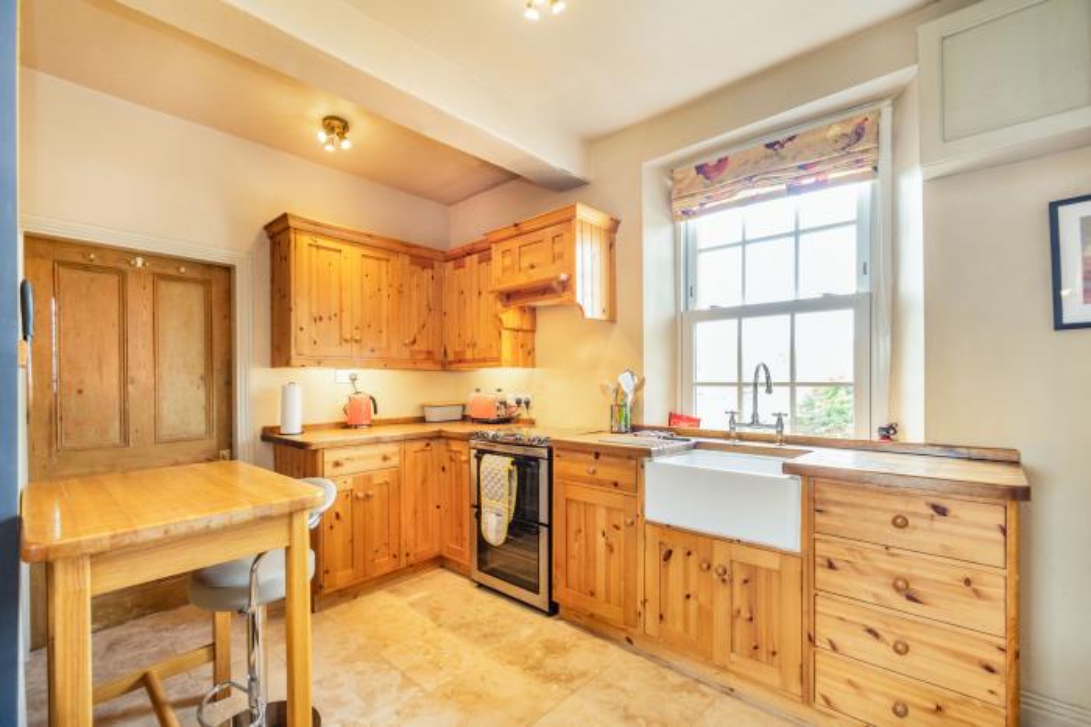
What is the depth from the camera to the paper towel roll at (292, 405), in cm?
304.1
